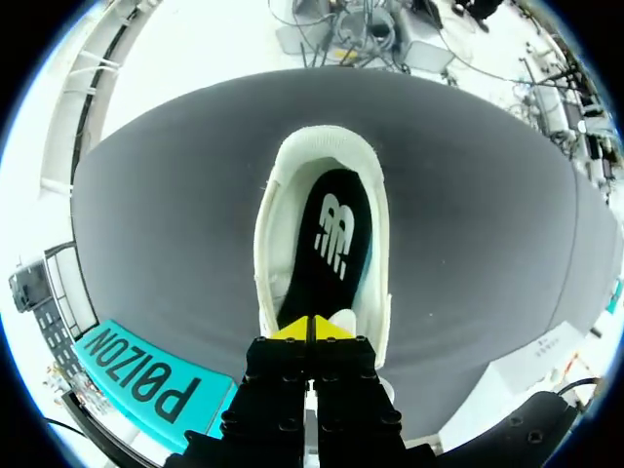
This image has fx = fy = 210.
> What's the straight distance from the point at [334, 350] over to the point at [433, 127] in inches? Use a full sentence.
The point at [433, 127] lies at a distance from the point at [334, 350] of about 8.6 inches.
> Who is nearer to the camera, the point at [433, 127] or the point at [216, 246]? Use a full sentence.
In the depth comparison of the point at [433, 127] and the point at [216, 246], the closer one is the point at [433, 127].
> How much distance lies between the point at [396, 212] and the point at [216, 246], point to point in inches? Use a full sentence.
The point at [396, 212] and the point at [216, 246] sit about 7.6 inches from each other.
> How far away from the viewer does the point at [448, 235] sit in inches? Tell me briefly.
The point at [448, 235] sits 7.3 inches from the camera.
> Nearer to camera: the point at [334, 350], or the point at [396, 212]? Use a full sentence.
Between the point at [334, 350] and the point at [396, 212], the one more in the foreground is the point at [334, 350].
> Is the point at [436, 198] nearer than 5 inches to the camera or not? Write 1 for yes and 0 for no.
0
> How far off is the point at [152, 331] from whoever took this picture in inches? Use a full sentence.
The point at [152, 331] lies at roughly 10.5 inches from the camera.
